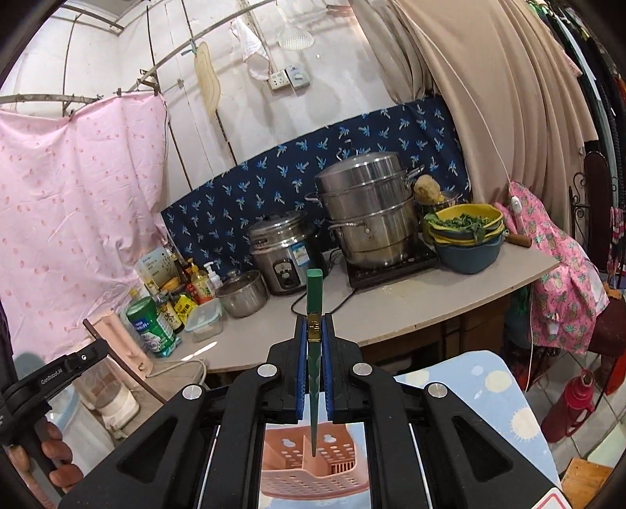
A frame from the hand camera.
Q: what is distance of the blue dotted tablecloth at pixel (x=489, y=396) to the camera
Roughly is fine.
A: Roughly 28 cm
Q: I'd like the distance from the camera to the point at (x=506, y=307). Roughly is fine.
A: Roughly 62 cm
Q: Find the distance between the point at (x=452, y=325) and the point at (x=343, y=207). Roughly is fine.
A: Roughly 50 cm
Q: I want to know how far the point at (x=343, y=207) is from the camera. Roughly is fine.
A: Roughly 66 cm
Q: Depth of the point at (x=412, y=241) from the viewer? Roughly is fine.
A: Roughly 71 cm
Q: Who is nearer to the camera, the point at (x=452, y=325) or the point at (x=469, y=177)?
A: The point at (x=452, y=325)
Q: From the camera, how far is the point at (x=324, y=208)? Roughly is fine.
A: Roughly 73 cm
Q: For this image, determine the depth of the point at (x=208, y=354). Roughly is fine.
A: Roughly 67 cm
